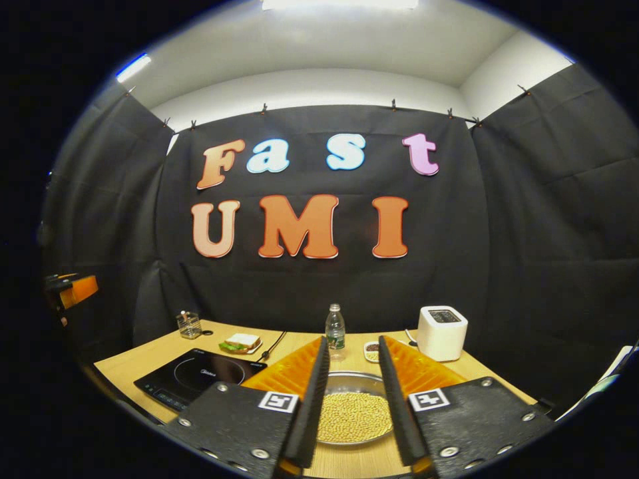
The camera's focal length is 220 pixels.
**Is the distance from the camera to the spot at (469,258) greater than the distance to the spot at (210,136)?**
No

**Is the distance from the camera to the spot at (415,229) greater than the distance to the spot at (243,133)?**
No

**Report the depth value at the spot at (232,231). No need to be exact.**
100 cm

